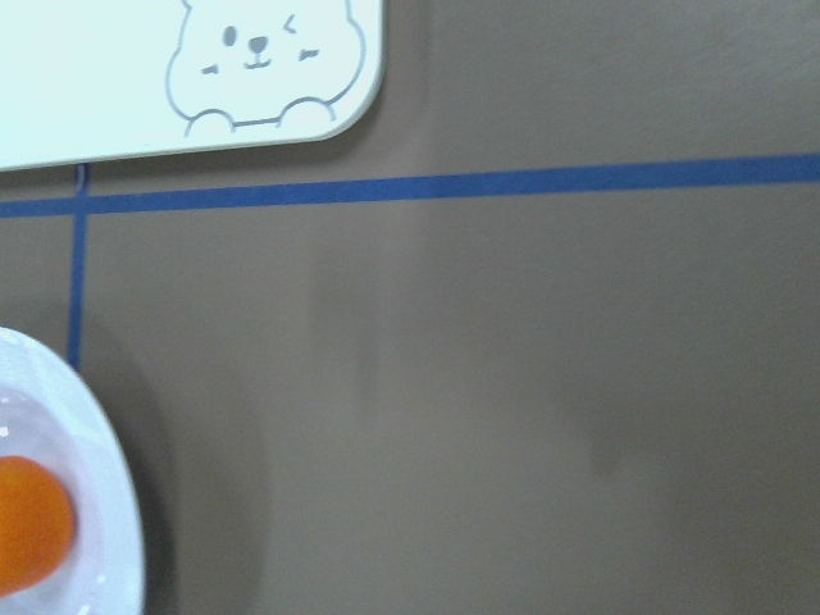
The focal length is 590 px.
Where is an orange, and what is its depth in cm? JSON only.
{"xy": [35, 505], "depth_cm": 29.8}
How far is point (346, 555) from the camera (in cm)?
26.7
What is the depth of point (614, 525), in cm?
22.5
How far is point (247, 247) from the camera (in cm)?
29.3
